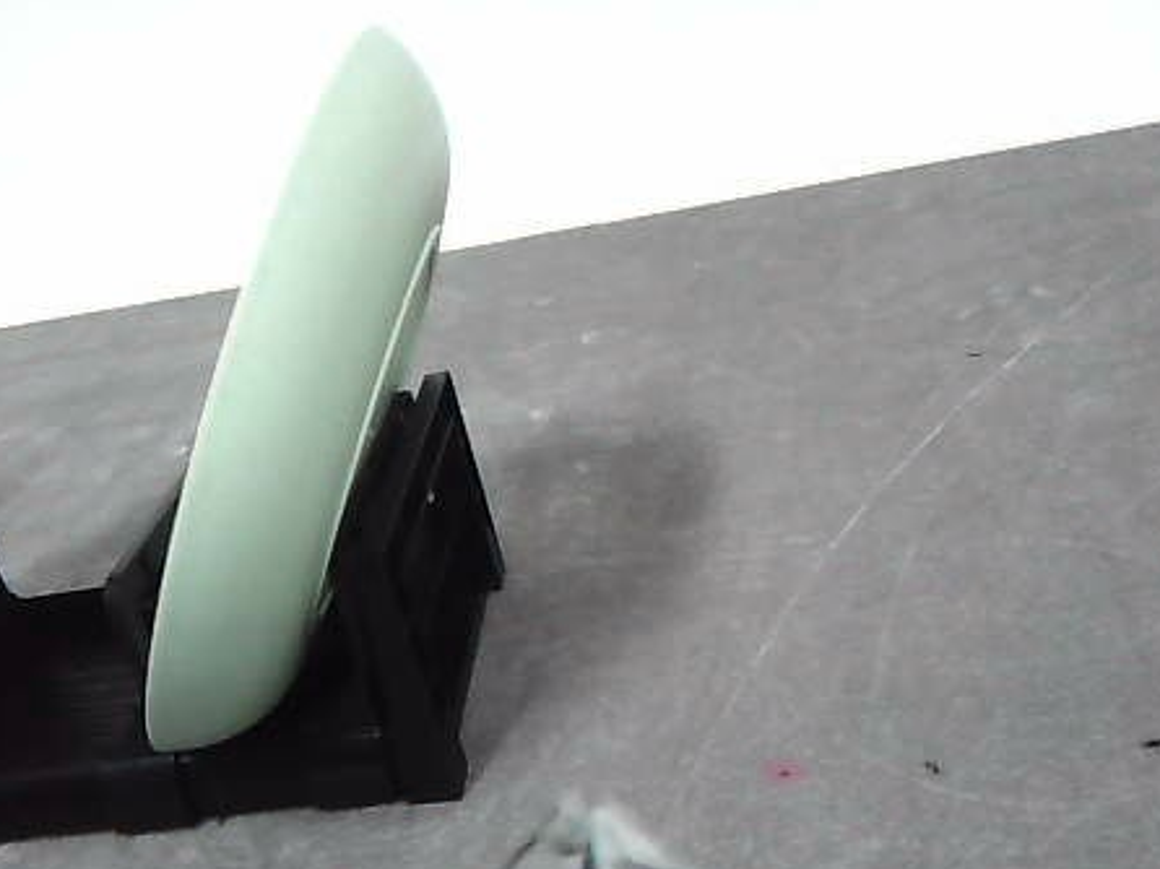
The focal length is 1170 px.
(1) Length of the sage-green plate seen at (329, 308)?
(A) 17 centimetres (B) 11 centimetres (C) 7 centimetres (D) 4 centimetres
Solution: (A) 17 centimetres
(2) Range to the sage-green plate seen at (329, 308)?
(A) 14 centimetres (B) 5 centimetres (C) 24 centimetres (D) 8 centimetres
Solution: (C) 24 centimetres
